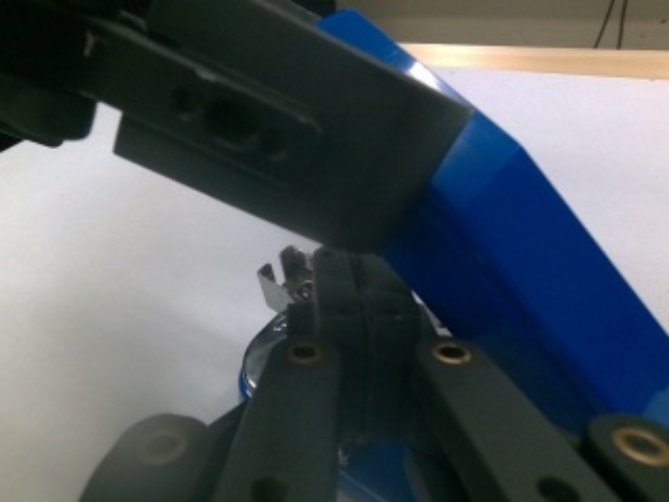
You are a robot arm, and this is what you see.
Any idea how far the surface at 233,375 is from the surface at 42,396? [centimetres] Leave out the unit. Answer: 7.3
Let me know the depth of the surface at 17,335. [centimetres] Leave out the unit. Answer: 18.6
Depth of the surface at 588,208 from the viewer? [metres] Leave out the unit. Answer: 0.187
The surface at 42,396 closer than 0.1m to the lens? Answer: no
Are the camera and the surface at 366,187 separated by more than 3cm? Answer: yes
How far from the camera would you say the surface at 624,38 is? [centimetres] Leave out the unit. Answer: 116.4
